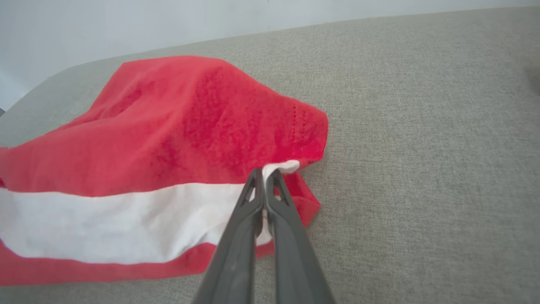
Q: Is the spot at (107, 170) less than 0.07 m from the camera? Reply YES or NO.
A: NO
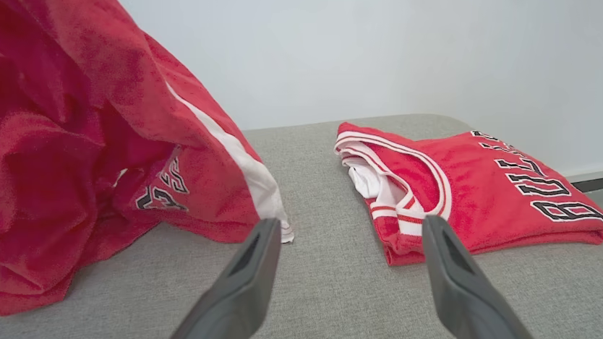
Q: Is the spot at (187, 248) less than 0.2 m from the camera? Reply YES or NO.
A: NO
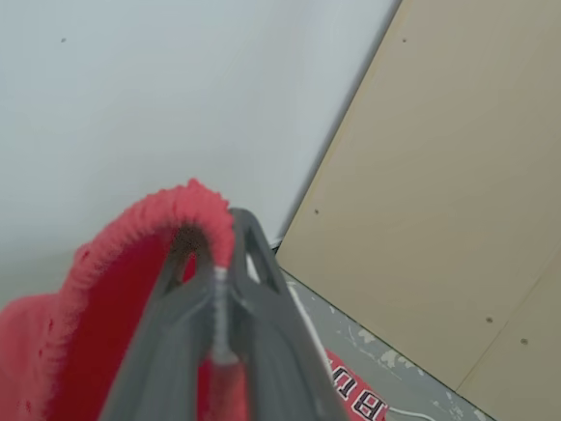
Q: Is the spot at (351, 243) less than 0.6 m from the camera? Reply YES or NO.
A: NO
